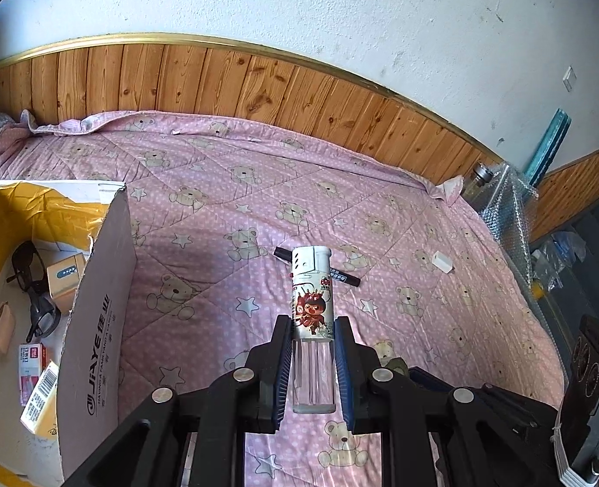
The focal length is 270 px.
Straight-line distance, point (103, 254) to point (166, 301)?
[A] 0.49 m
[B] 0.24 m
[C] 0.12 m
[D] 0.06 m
C
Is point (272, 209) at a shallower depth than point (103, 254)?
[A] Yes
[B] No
B
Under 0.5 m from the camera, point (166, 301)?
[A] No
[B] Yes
B
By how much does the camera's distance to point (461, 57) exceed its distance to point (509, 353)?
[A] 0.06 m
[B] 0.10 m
A
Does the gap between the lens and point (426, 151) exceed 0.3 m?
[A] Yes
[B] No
A
